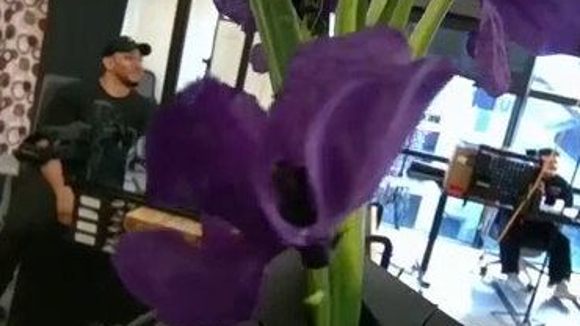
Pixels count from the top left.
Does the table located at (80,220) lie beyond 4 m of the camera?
no
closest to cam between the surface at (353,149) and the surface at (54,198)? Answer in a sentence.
The surface at (353,149) is nearer the lens.
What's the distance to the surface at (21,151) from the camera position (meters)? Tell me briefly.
1.39 m or so.
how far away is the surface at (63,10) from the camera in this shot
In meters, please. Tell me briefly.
Around 3.49 m.
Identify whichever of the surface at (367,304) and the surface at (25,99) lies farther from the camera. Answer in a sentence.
The surface at (25,99) is deeper.
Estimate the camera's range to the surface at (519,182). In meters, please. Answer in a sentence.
It's roughly 3.50 m from the lens.
